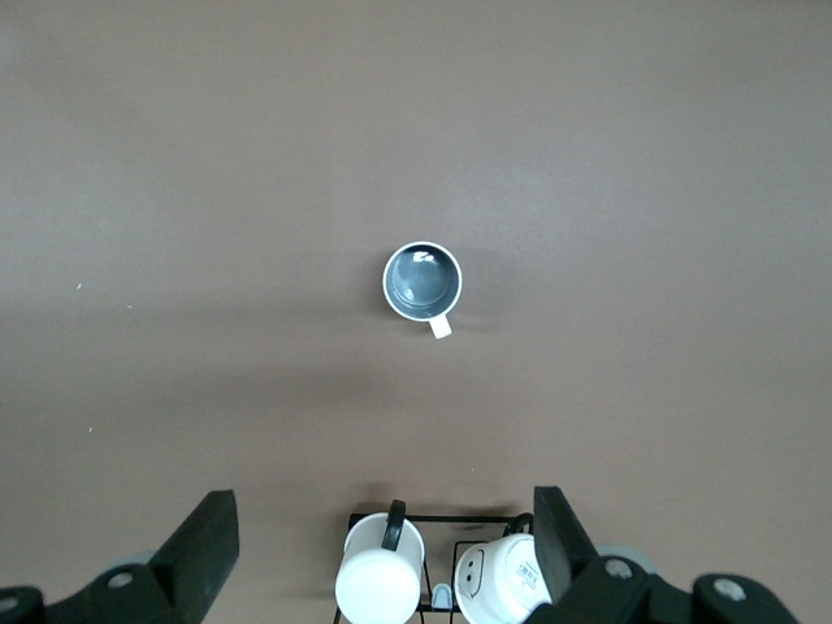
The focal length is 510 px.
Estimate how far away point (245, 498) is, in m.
0.654
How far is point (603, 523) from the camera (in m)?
0.653
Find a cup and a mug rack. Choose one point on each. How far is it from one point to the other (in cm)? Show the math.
Cup: pixel (423, 273), depth ≈ 61.2 cm
Mug rack: pixel (492, 520), depth ≈ 65.4 cm
Difference in the image plane ≈ 33.1 cm
Depth difference = 65.4 − 61.2 = 4.2 cm
Distance = √(difference in the image plane² + depth difference²) = √(33.1² + 4.2²) = 33.4 cm
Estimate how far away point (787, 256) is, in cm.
60.8
